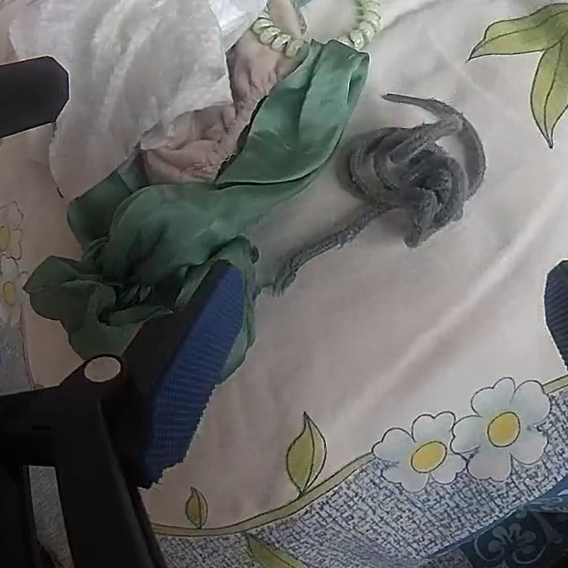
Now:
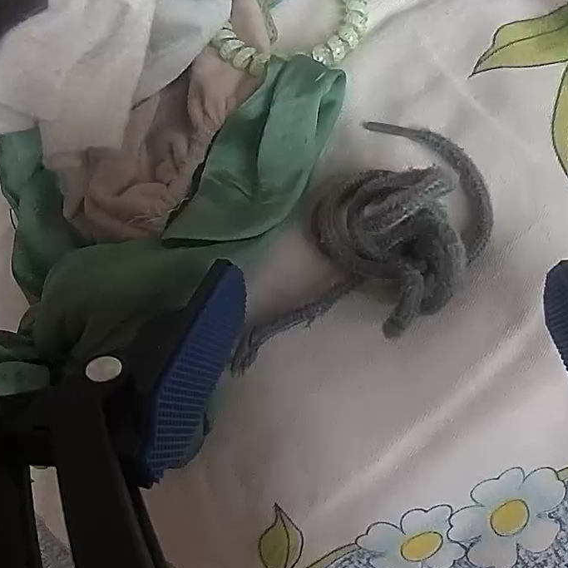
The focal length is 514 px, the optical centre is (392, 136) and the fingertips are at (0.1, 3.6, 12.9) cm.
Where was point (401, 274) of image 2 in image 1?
[419, 195]
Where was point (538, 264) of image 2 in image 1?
[521, 199]
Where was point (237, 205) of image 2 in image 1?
[280, 156]
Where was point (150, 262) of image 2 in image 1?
[204, 201]
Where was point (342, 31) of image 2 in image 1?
[360, 26]
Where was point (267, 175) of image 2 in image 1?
[307, 131]
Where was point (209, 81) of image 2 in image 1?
[253, 59]
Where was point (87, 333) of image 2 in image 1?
[150, 260]
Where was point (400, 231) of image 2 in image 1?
[417, 167]
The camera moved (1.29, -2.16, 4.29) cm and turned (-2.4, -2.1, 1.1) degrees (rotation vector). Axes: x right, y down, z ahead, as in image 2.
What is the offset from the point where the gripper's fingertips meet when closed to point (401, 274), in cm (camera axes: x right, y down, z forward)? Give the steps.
In image 1: (419, 195)
Lens distortion: small
Without the rotation = (419, 195) rotated by (2.4, 2.1, -1.1) degrees = (439, 173)
Shift in y = 173 - 274 = -101 px
Pixels from centre = 173 - 136 = 37 px
Depth = (focal length * move down - pixels from centre * move ahead) / shift = (514 * (-2.16) - 37 * 4.29) / (-101) = (-1110.24 - 158.73) / (-101) = -1268.97 / (-101) = 12.6 cm
Right of the camera = (x - centre x) * depth / focal length = (401 - 392) * 12.6 / 514 = 0.2 cm
Down from the camera = (y - centre y) * depth / focal length = (274 - 136) * 12.6 / 514 = 3.4 cm
From the fingertips = (right, down, depth) - fingertips = (0.2, 3.4, 12.6) - (0.1, 3.6, 12.9) = (0.1, -0.2, -0.3) cm
Is that point where the fingertips would close? yes
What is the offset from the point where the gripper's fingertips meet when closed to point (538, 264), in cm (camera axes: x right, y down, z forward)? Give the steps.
In image 1: (521, 199)
Lens distortion: small
Without the rotation = (521, 199) rotated by (2.4, 2.1, -1.1) degrees = (542, 175)
Shift in y = 175 - 264 = -89 px
Pixels from centre = 175 - 136 = 39 px
Depth = (focal length * move down - pixels from centre * move ahead) / shift = (514 * (-2.16) - 39 * 4.29) / (-89) = (-1110.24 - 167.31) / (-89) = -1277.55 / (-89) = 14.4 cm
Right of the camera ≈ 4.3 cm
Down from the camera ≈ 3.8 cm
From the fingertips = (right, down, depth) - fingertips = (4.3, 3.8, 14.4) - (0.1, 3.6, 12.9) = (4.2, 0.2, 1.5) cm
Is that point where the fingertips would close? maybe
